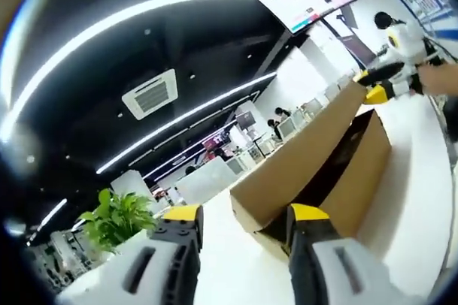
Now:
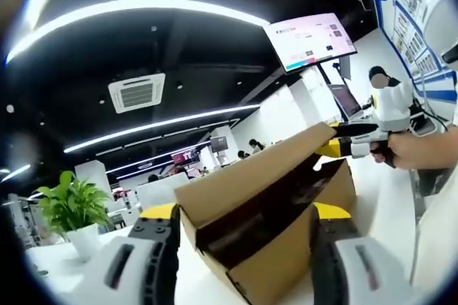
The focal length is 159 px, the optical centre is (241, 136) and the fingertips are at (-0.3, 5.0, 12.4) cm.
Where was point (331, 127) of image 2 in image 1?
[357, 82]
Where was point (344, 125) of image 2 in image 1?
[373, 72]
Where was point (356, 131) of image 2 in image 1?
[386, 75]
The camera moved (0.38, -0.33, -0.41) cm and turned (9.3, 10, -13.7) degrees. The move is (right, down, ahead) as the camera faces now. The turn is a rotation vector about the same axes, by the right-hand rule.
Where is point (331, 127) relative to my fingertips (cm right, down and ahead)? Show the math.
Same point in image 1: (357, 82)
Lens distortion: too large to triangulate
Estimated depth ≈ 28.5 cm
Right of the camera ≈ 18.1 cm
Down from the camera ≈ -1.9 cm
Offset = (right, down, depth) - fingertips = (18.1, -1.9, 28.5) - (-0.3, 5.0, 12.4) = (18.4, -6.9, 16.1) cm
Would closing now pinch that exact spot? no
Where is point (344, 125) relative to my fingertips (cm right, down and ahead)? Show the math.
Same point in image 1: (373, 72)
Lens distortion: too large to triangulate
Estimated depth ≈ 26.7 cm
Right of the camera ≈ 20.4 cm
Down from the camera ≈ -2.2 cm
Offset = (right, down, depth) - fingertips = (20.4, -2.2, 26.7) - (-0.3, 5.0, 12.4) = (20.7, -7.2, 14.3) cm
Would closing now pinch that exact spot? no
